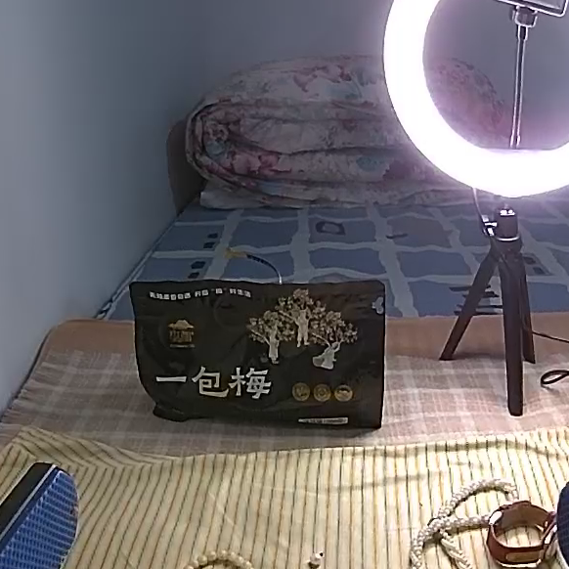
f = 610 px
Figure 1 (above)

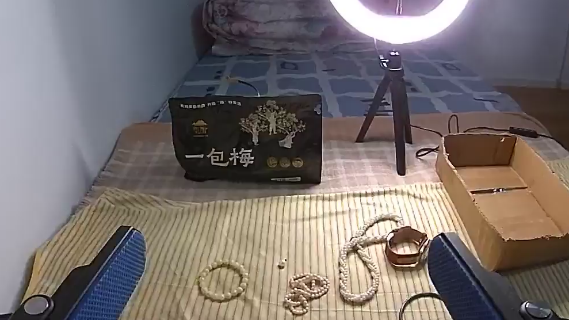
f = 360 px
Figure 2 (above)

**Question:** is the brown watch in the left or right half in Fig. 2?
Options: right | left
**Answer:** right

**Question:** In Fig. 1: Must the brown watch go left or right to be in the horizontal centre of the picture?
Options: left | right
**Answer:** left

